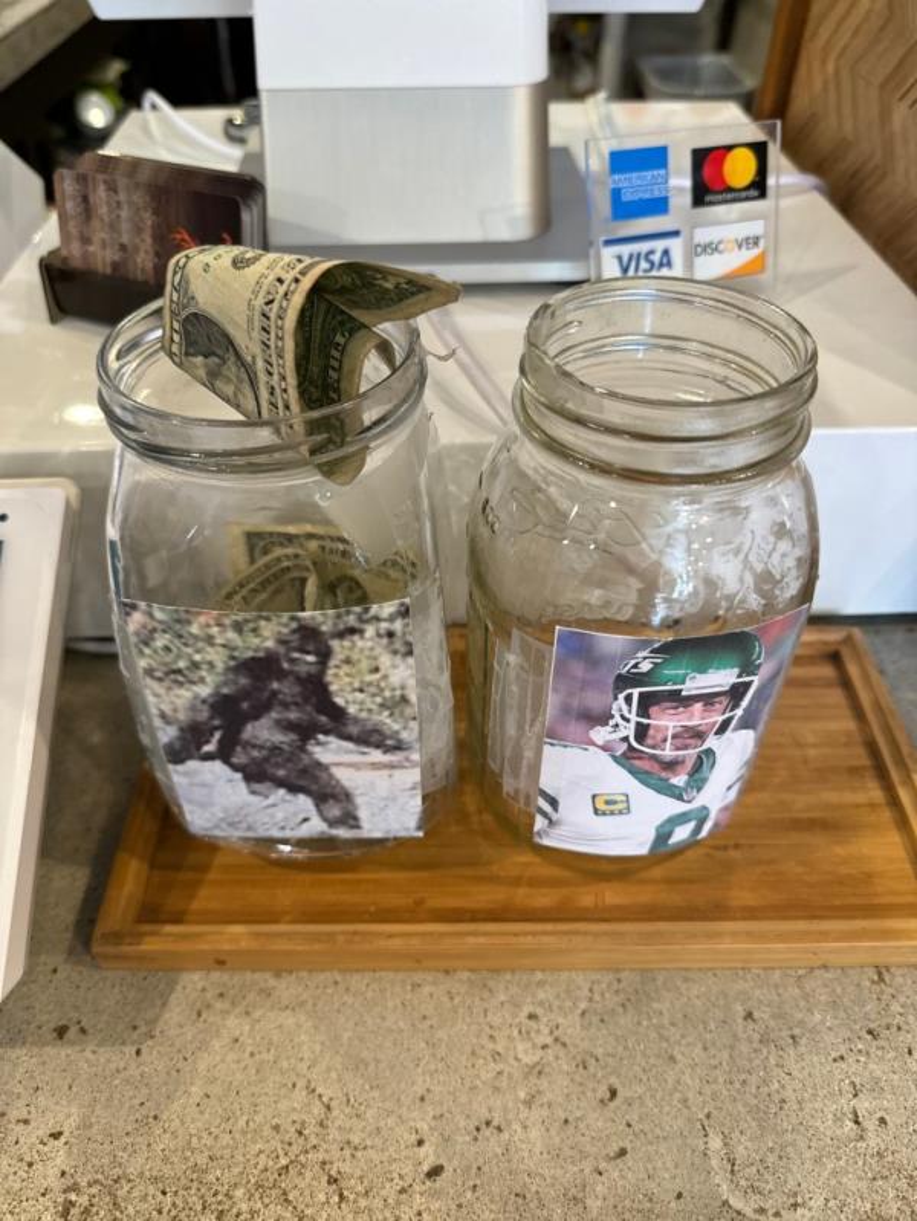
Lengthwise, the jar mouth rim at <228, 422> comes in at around eighty millimetres.
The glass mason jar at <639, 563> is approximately ninety-nine millimetres in width.
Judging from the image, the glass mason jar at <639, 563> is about one hundred sixty-six millimetres long.
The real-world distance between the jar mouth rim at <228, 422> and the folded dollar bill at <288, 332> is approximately twenty-eight millimetres.
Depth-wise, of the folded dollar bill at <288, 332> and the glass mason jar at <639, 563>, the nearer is the folded dollar bill.
